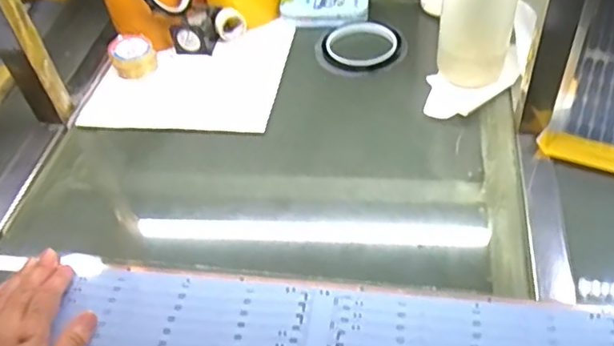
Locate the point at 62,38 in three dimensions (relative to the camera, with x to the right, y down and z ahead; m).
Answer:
(-0.310, -0.169, 0.755)

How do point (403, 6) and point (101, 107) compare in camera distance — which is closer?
point (101, 107)

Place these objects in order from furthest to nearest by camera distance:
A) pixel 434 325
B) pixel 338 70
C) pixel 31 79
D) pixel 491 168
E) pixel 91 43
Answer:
pixel 91 43 > pixel 338 70 > pixel 31 79 > pixel 491 168 > pixel 434 325

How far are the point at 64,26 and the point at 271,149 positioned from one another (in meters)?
0.385

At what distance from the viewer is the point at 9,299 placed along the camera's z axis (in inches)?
17.82

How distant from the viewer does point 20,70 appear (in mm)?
592

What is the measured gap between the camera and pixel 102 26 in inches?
29.47

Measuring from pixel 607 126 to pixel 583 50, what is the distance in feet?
0.418

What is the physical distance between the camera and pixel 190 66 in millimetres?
710

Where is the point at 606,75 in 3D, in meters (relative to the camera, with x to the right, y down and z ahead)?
(0.331, -0.107, 0.621)

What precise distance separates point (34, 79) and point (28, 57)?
0.105 feet

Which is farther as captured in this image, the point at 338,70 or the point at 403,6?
the point at 403,6

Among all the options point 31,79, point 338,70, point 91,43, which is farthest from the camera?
point 91,43

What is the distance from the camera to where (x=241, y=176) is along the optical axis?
1.795ft

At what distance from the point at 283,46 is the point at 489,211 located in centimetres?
35.9

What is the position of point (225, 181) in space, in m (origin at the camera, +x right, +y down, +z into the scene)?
(-0.077, 0.009, 0.549)

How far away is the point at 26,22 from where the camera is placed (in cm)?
56.6

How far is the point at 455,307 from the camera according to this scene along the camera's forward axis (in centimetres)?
42.8

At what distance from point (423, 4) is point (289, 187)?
34.2cm

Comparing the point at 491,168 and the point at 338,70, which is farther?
the point at 338,70

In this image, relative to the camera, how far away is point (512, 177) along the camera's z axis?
52.3cm

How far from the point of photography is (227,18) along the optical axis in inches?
27.52

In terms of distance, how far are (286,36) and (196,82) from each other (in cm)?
12.9
